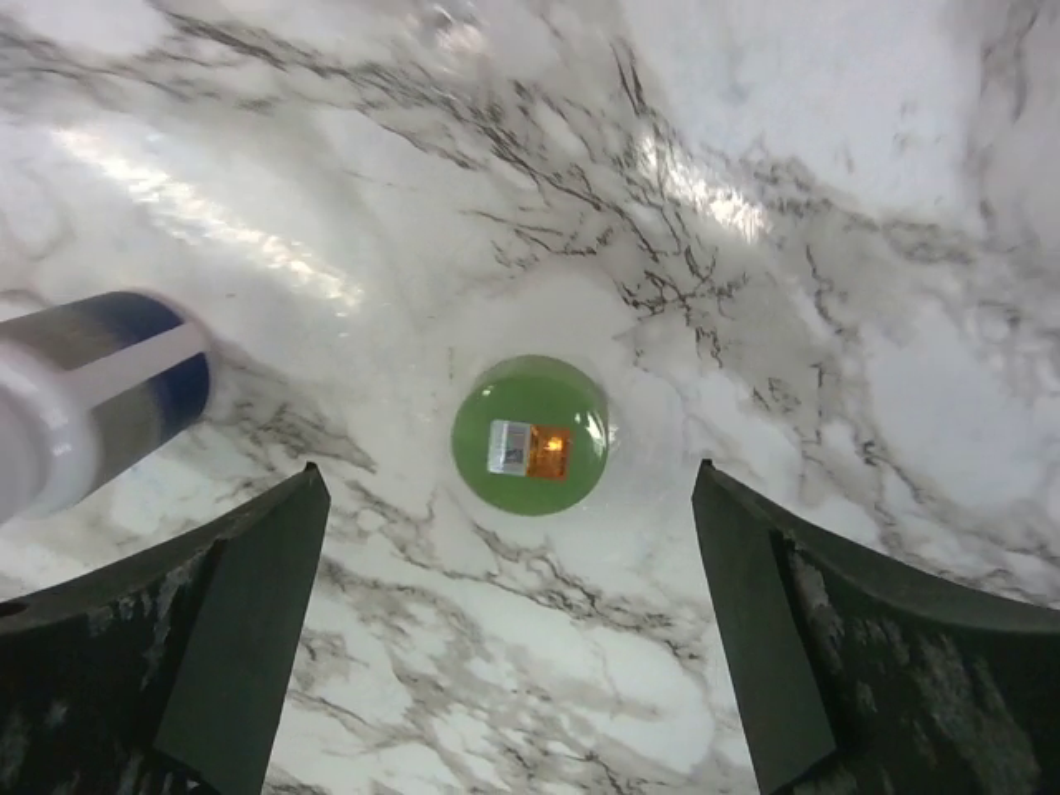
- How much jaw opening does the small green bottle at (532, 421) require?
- 4.9 cm.
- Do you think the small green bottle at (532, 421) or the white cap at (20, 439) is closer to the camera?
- The white cap.
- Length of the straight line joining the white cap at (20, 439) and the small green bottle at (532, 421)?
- 12.8 cm.
